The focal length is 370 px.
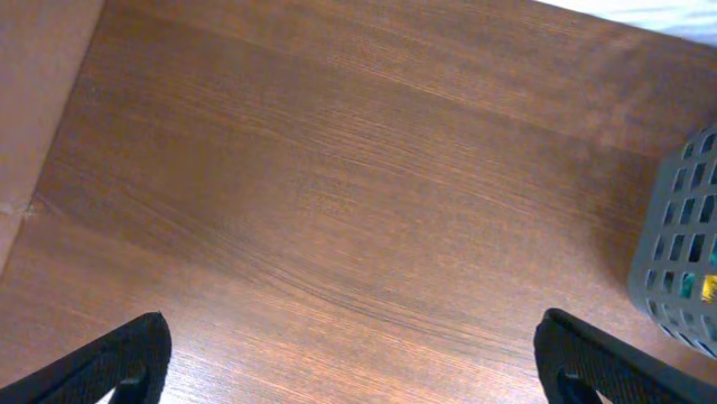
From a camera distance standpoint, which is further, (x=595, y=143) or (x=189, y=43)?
(x=189, y=43)

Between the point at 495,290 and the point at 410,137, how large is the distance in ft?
0.652

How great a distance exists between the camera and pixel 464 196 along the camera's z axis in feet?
1.372

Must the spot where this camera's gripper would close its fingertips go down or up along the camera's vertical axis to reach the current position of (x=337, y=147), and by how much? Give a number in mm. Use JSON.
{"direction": "up", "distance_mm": 99}

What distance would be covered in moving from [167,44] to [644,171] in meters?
0.592

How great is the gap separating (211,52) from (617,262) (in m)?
0.540

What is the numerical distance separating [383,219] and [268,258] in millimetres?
141

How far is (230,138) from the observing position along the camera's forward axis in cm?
43.9

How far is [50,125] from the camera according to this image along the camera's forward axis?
17.73 inches

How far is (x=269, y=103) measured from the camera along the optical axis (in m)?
0.440

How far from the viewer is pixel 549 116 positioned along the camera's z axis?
422mm

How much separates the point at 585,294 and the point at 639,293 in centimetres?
4.9

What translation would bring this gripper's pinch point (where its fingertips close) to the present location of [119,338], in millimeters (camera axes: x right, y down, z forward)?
(-50, -5, -19)

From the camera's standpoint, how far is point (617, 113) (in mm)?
418

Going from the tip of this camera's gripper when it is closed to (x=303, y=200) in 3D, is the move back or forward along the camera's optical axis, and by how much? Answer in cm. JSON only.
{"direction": "forward", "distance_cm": 33.2}

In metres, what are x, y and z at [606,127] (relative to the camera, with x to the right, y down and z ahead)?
(0.285, -0.087, 0.417)

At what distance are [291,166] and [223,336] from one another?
0.211 m

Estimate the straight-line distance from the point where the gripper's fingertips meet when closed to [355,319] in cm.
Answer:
33.1

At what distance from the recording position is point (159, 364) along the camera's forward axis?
91 millimetres

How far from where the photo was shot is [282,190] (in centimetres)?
43.0

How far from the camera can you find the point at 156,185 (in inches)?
17.24

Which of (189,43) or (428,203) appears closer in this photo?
(428,203)

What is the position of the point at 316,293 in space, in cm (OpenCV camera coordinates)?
(-5.0, 10.3, 41.7)

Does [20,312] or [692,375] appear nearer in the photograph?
[692,375]

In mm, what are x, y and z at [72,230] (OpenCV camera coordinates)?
(-351, 34, 438)
